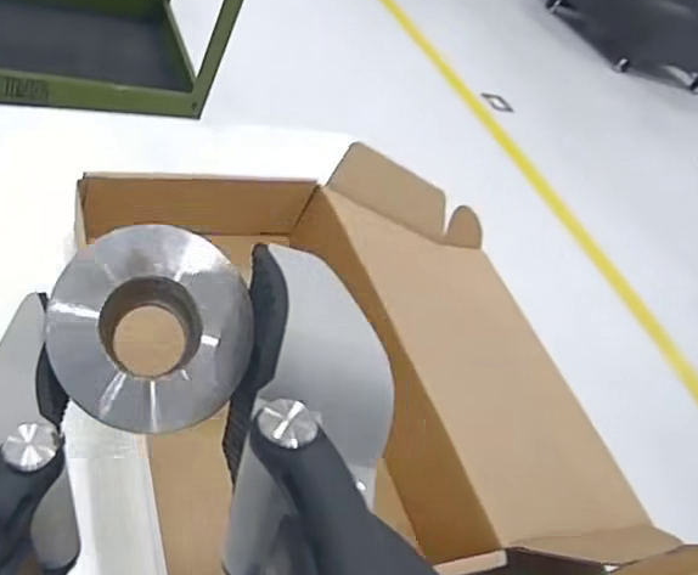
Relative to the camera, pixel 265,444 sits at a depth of 0.086m.
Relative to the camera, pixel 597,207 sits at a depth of 2.340m.
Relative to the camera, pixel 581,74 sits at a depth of 3.290m.
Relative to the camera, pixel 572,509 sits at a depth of 0.496m.
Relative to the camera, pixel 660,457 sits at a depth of 1.604m.
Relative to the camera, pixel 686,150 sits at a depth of 3.182m.
